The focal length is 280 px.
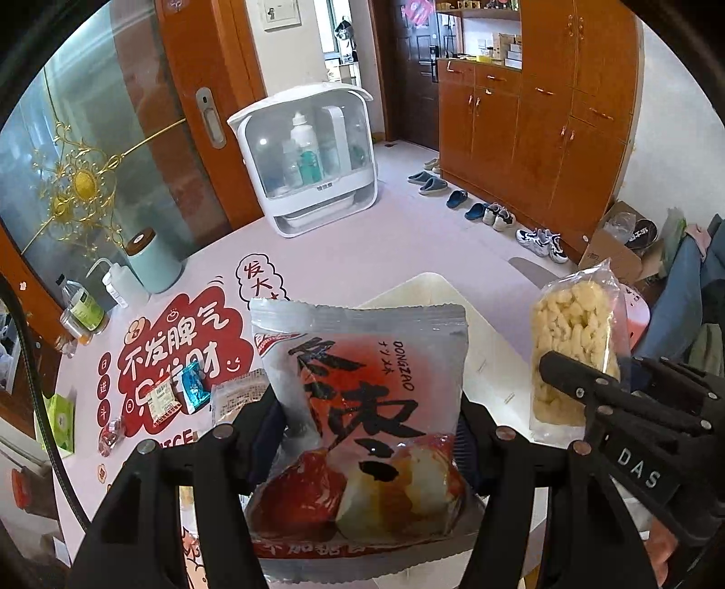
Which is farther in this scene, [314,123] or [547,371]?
[314,123]

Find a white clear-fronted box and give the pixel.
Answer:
(313, 163)

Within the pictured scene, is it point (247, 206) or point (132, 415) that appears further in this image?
point (247, 206)

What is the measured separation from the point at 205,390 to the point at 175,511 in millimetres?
384

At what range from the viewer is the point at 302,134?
1.531 ft

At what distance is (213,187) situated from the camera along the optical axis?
0.58m

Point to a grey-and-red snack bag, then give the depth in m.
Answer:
[363, 385], 0.082 m

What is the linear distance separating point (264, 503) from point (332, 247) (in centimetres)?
51.9

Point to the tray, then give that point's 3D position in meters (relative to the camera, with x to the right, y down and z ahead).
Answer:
(494, 363), at (0.165, 0.069, 0.310)

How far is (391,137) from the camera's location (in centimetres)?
287.3

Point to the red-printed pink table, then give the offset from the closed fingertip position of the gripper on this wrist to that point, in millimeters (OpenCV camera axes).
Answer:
(354,258), offset (-12, -125, 390)

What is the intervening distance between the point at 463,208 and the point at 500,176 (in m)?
0.38

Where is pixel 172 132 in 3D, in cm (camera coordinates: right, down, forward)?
(-42.9, -39.8, 43.4)

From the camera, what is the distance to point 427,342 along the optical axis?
3.69 inches

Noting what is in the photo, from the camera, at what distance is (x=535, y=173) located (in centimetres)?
133.5

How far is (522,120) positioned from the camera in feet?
3.88

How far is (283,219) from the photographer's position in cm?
55.2

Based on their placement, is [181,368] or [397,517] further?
[181,368]

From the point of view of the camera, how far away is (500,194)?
66.41 inches

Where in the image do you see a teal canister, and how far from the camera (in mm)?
(154, 263), 498 mm

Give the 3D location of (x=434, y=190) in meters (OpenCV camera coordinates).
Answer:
(0.581, -0.914, 1.999)

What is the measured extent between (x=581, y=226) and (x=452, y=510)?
5.959ft
